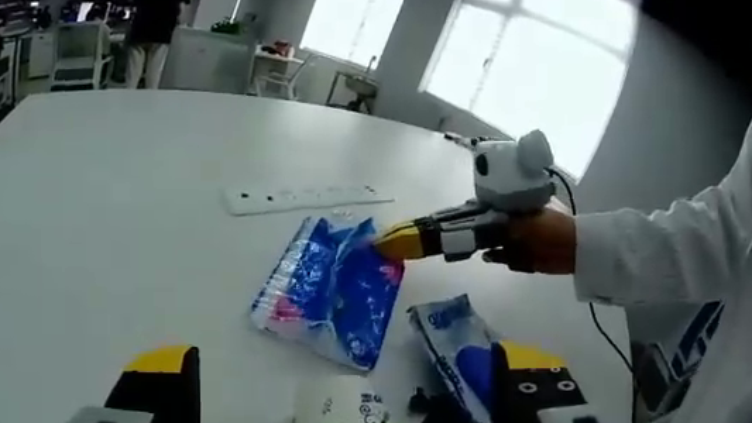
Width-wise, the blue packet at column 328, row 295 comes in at 10.5 cm.
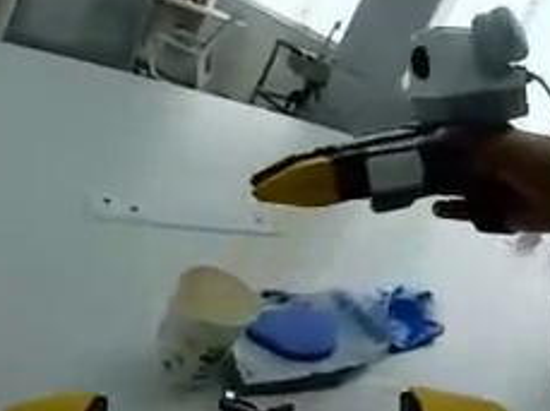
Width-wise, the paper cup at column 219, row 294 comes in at 5.4 cm.
